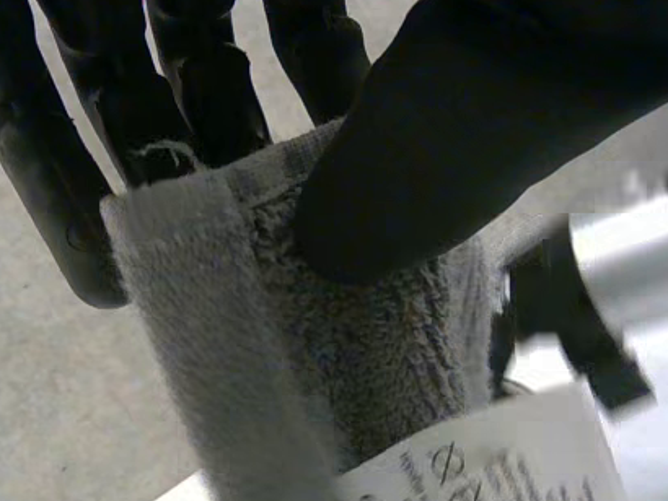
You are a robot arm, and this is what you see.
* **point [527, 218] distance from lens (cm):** 112.2
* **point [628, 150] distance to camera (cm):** 125.3
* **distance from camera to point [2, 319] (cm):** 72.8
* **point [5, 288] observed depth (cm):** 73.1
